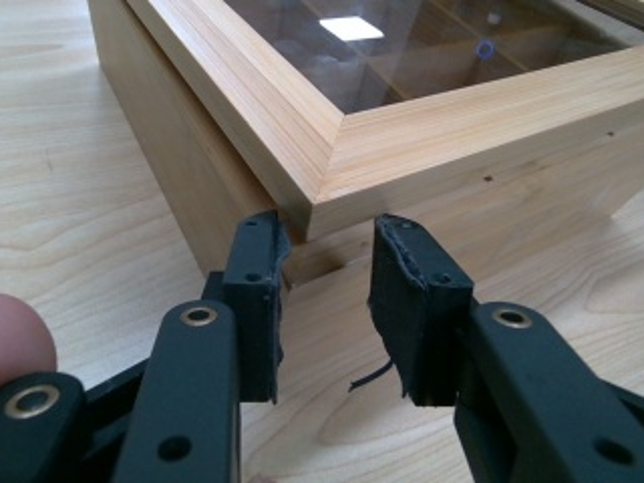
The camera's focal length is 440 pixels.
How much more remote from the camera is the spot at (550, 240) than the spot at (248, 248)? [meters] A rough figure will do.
about 0.15 m

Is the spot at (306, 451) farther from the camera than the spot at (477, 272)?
no

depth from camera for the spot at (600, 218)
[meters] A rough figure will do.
about 0.26 m

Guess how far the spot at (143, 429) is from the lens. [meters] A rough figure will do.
about 0.05 m

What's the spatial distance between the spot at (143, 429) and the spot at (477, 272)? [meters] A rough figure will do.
about 0.18 m

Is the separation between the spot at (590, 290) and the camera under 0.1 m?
no

